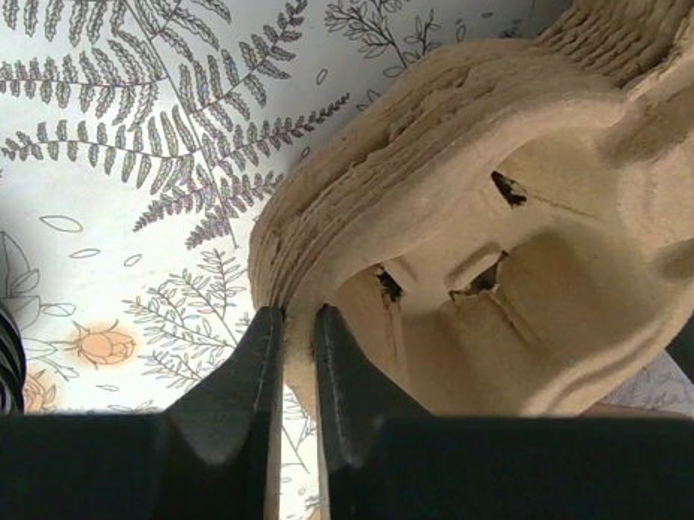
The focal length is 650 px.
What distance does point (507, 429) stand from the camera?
3.5 cm

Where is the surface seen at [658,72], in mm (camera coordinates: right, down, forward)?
(70, -42, 145)

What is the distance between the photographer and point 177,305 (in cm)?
22.6

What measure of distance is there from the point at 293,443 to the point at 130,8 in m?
0.212

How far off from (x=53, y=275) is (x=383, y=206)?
0.386 feet

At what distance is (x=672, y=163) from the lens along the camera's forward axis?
15.5cm

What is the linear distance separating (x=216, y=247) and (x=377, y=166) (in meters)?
0.087

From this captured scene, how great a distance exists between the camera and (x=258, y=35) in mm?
174

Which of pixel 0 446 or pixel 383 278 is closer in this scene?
pixel 0 446

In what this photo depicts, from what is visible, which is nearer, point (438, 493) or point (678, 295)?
point (438, 493)

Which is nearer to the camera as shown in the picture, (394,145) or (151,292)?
(394,145)

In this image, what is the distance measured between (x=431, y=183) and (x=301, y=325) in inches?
1.64

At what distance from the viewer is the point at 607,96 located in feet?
0.475

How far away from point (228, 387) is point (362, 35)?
0.128 metres

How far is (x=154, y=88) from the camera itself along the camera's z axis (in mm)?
173

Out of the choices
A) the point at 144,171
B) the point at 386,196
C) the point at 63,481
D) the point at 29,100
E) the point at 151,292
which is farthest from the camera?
the point at 151,292

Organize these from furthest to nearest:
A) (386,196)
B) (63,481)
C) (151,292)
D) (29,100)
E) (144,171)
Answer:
(151,292), (144,171), (29,100), (386,196), (63,481)

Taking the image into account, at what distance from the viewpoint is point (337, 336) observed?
0.120 metres

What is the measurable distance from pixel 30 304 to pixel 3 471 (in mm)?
190

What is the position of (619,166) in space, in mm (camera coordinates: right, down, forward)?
(65, -23, 156)

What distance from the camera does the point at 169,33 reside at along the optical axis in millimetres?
165

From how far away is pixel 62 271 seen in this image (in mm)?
199

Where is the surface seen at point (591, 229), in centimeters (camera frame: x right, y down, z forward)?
(6.7, -0.9, 18.0)
